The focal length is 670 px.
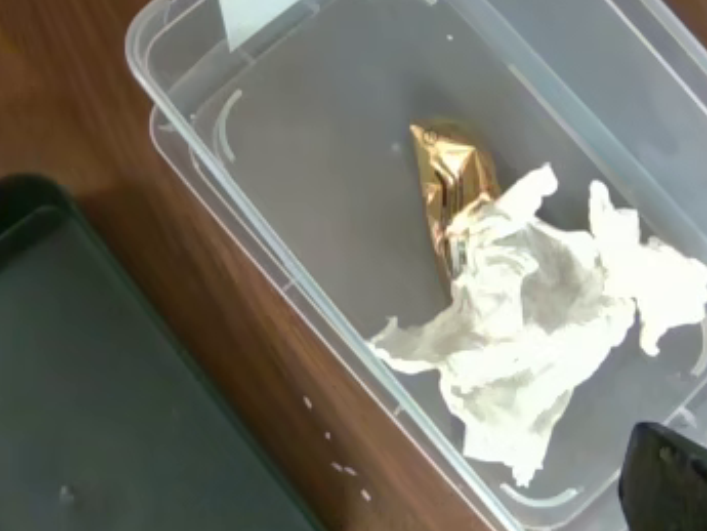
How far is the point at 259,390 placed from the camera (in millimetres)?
345

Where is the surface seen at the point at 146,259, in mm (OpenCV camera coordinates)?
(-108, -3, 341)

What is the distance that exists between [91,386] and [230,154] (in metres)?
0.14

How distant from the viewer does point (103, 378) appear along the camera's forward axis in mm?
332

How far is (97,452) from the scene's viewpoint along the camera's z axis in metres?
0.33

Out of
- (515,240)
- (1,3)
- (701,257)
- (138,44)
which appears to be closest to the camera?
(138,44)

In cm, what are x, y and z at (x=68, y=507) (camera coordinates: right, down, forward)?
(-14.2, 12.0, 32.6)

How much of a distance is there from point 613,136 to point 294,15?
0.18 meters

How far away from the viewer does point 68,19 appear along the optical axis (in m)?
0.34

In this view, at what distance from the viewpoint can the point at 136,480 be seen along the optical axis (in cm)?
33.1

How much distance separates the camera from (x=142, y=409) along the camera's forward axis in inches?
13.14

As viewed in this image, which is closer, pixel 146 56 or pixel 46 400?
pixel 146 56

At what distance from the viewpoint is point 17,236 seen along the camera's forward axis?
33.0 cm

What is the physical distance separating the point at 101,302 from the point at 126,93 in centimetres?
11.2

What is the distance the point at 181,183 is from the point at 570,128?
215mm

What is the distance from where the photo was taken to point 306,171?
1.158 feet

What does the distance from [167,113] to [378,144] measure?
141 mm

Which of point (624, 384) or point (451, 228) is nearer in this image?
point (451, 228)

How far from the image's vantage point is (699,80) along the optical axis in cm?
30.3

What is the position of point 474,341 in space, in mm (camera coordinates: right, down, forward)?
(52, 33, 299)

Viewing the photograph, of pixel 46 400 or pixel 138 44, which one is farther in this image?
pixel 46 400

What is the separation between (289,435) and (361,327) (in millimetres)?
67

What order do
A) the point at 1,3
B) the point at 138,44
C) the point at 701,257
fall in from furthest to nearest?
the point at 701,257, the point at 1,3, the point at 138,44
